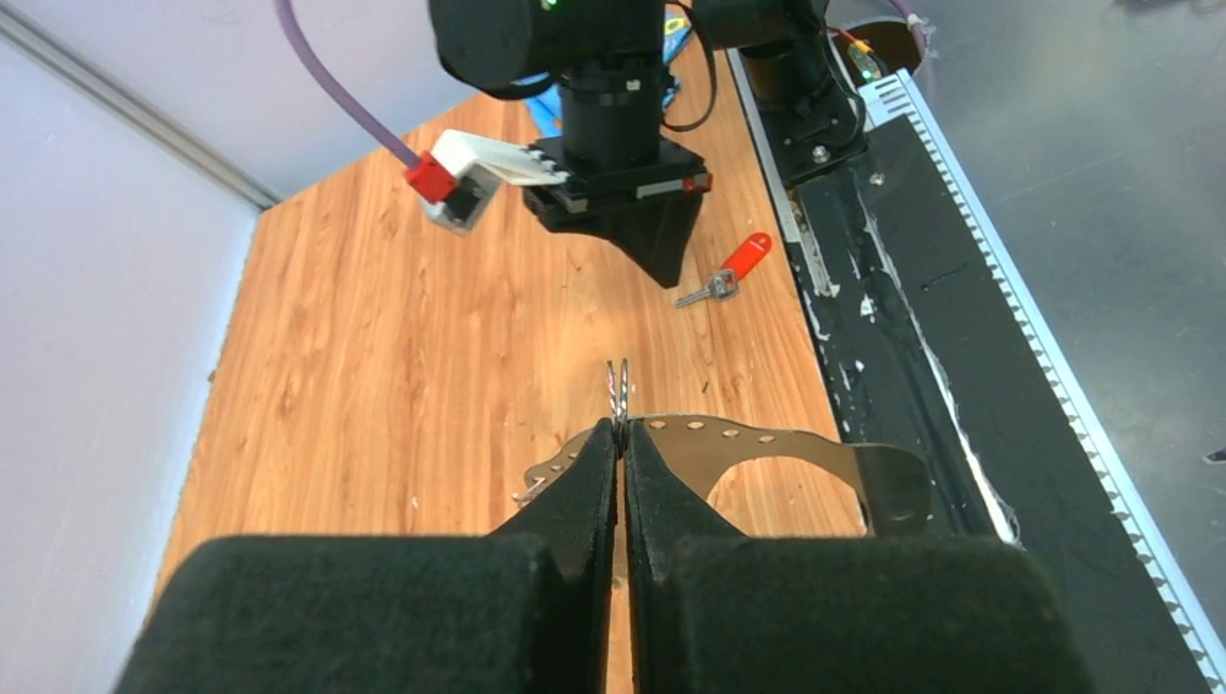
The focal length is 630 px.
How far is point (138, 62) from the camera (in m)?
0.772
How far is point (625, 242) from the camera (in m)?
0.383
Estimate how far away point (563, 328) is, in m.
0.544
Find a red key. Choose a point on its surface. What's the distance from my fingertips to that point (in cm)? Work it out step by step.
Where the fingertips would meet: at (621, 431), depth ~ 14.9 cm
Red key: at (746, 256), depth ~ 48.5 cm
Forward = object depth - fingertip depth = 48.5 - 14.9 = 33.6 cm
Right of the fingertips ~ 9.6 cm
Down from the fingertips ~ -9.4 cm
Distance = sqrt(forward**2 + right**2 + down**2) = sqrt(33.6**2 + 9.6**2 + (-9.4)**2) = 36.2 cm
